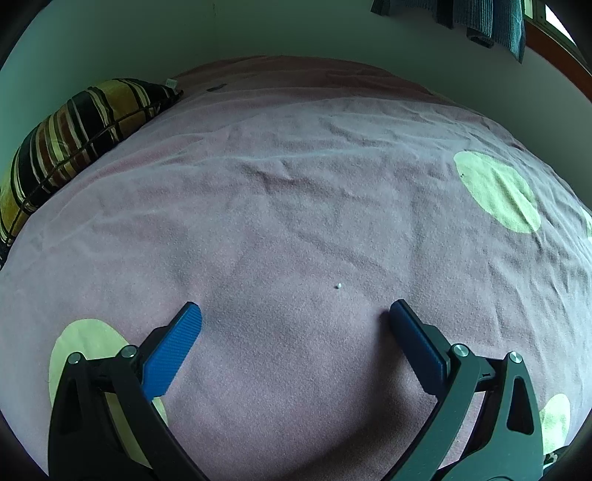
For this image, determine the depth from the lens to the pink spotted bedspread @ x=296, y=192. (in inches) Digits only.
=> 5.3
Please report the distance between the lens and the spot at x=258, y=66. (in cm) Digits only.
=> 30.7
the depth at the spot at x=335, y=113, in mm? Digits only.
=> 189
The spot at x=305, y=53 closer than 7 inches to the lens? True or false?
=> false
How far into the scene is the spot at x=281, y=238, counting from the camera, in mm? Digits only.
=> 118
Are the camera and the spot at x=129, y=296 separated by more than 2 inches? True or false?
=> true
